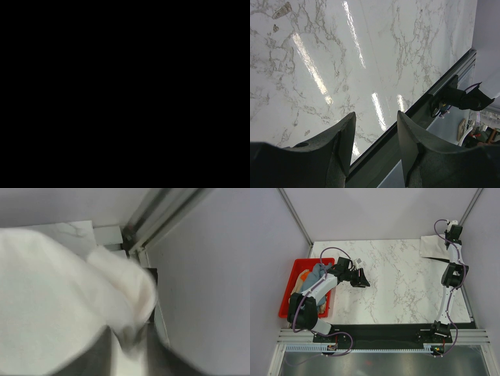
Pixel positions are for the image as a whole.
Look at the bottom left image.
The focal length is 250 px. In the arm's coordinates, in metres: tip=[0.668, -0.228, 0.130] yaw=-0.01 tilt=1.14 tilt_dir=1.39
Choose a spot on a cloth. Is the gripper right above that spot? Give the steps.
Cloth: pixel (10, 302)
Spot straight below the gripper: (128, 331)
Gap right in the picture: about -0.072 m
Gap up in the picture: about 0.027 m
Picture right, in the arm's axes = (cos(yaw), sin(yaw)) = (cos(-0.01), sin(-0.01)) = (1.000, -0.010)
Picture up, in the arm's axes = (-sin(yaw), cos(yaw)) = (0.010, 1.000)
Move = gap right * picture right + gap up * picture up = -0.072 * (1.000, -0.010) + 0.027 * (0.010, 1.000) = (-0.072, 0.028) m
New position = tip + move = (0.668, -0.228) + (-0.072, 0.028) = (0.596, -0.200) m
Distance to move = sqrt((-0.072)^2 + 0.028^2) = 0.077 m
Lined up (within 0.02 m)? 0.077 >= 0.02, so no
